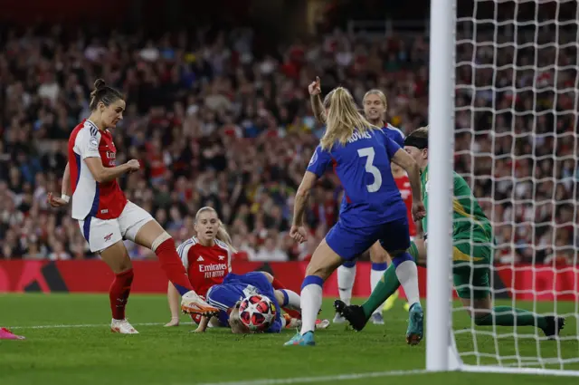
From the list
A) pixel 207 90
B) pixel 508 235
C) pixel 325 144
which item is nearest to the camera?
pixel 325 144

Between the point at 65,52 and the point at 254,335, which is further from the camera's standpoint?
the point at 65,52

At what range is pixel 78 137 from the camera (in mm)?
18359

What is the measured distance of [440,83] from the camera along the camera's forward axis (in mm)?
13234

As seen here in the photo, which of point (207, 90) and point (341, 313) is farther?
point (207, 90)

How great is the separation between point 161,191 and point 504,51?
9073 mm

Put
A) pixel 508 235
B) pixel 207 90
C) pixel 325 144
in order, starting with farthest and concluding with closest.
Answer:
1. pixel 207 90
2. pixel 508 235
3. pixel 325 144

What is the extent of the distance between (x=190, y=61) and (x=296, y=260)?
12.0 m

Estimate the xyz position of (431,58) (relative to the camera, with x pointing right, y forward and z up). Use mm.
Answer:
(919, 13484, 869)

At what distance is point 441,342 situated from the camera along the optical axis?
42.6ft

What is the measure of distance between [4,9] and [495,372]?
41.0 m

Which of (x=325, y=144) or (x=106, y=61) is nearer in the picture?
(x=325, y=144)

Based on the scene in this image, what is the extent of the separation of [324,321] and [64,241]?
20.8m

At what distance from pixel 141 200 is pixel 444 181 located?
2812 cm

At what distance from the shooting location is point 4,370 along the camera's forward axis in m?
12.8

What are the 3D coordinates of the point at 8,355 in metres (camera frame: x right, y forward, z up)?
(-1.95, 14.41, -1.13)

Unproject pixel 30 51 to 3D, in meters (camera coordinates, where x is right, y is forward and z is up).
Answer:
(-6.16, 49.34, 3.35)

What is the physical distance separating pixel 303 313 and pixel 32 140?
29.4 meters

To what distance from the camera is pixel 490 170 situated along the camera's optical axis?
3600 cm

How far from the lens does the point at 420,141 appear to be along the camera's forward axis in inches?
725

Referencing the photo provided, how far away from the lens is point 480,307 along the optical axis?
17.7 m

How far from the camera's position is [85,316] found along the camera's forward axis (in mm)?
24391

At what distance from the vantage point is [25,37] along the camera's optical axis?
50.4 meters
